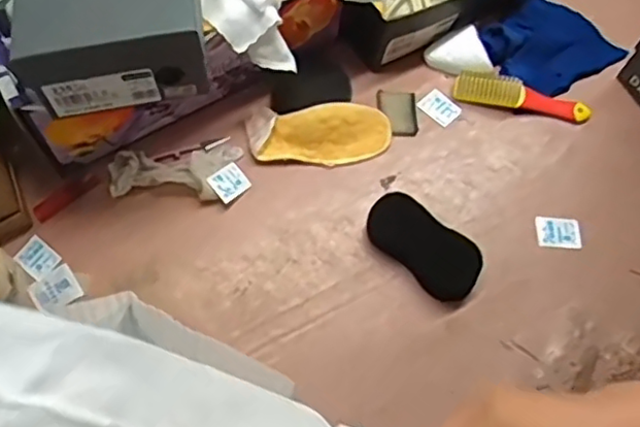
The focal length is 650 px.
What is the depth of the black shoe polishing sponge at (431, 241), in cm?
69.7
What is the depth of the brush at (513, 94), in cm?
78.5
